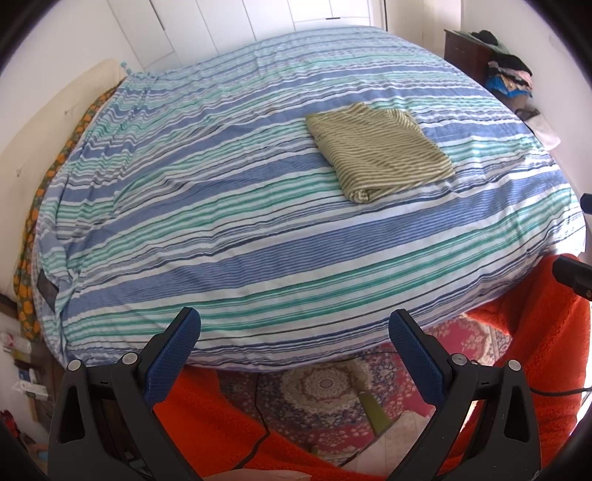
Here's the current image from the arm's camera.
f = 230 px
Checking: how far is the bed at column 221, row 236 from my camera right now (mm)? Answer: Somewhere near 364 mm.
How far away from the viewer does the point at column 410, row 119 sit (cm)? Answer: About 40.9 cm from the camera.
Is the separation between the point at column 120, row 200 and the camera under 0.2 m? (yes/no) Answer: no
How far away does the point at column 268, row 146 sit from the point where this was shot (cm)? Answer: The camera is 45.9 cm from the point at column 268, row 146.
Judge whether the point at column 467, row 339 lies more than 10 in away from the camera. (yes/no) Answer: yes
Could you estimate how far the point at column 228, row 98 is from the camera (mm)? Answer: The point at column 228, row 98 sits about 655 mm away.
